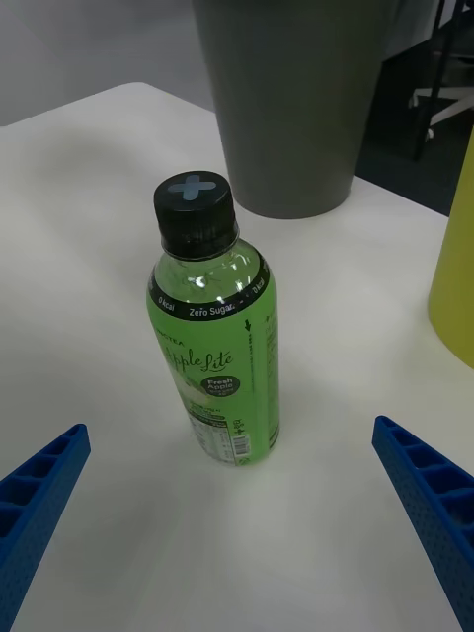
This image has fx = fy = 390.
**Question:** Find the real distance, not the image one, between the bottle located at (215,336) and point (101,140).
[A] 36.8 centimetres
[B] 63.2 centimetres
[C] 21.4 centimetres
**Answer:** B

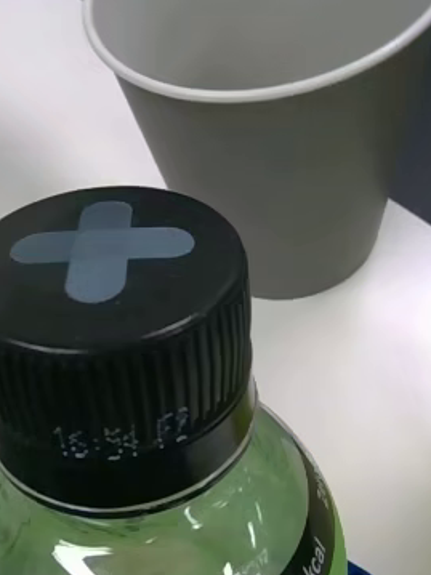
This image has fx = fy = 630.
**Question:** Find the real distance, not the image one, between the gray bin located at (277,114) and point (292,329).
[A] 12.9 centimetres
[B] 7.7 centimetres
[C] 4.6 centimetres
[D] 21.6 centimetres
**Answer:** D

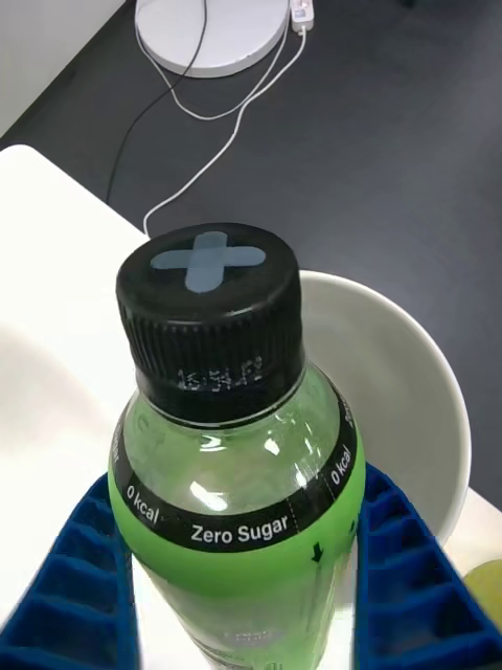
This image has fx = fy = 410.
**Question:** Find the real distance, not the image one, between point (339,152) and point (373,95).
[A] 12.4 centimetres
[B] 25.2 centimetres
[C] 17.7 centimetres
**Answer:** B

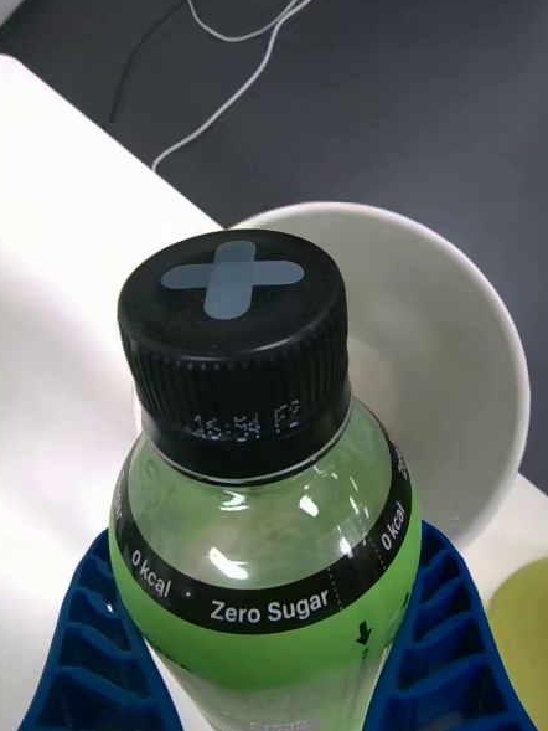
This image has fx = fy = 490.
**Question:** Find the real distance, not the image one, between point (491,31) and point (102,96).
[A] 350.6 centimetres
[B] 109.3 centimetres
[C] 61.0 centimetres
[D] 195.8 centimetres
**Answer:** B

